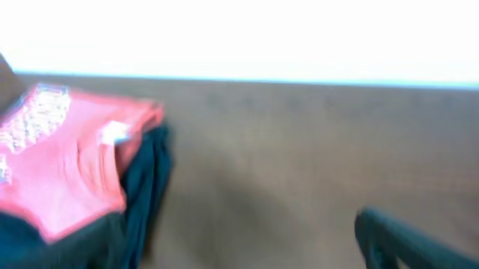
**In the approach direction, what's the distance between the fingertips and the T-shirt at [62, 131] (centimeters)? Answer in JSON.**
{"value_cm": 21.9}

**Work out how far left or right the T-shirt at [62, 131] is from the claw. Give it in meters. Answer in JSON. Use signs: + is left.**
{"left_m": 0.238}

